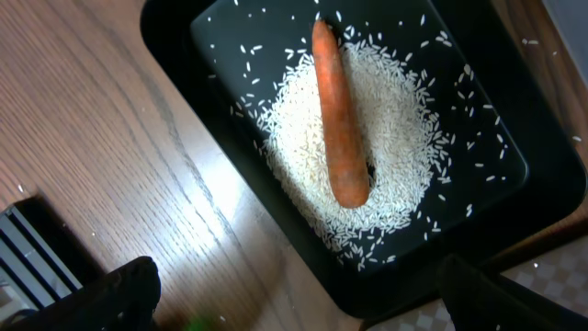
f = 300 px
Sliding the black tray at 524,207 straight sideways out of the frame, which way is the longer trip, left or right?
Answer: Left.
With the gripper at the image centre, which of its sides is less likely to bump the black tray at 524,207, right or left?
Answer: Left.
